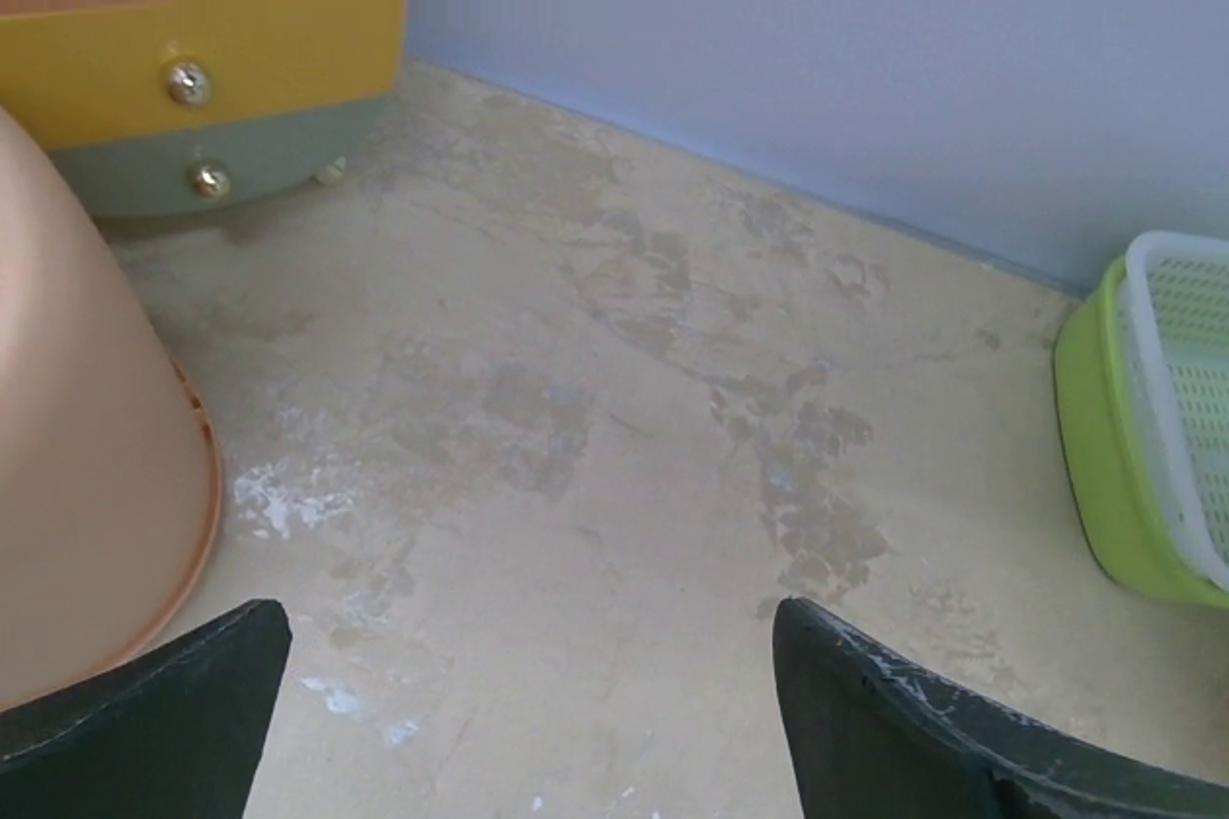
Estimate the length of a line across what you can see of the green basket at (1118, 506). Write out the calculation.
True size ≈ 22.7 cm
Edge pixels: (1070, 316), (1190, 604)
Size in the image = √((1190 − 1070)² + (604 − 316)²) = 312 px
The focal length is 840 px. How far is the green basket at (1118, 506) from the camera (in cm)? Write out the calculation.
Distance = focal length × true size / size in the image = 840 × 22.7 / 312 = 61.1 cm
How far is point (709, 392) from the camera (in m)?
0.586
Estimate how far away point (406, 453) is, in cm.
51.7
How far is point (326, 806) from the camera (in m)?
0.449
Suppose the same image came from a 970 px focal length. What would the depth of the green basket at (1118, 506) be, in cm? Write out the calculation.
Distance = focal length × true size / size in the image = 970 × 22.7 / 312 = 70.6 cm
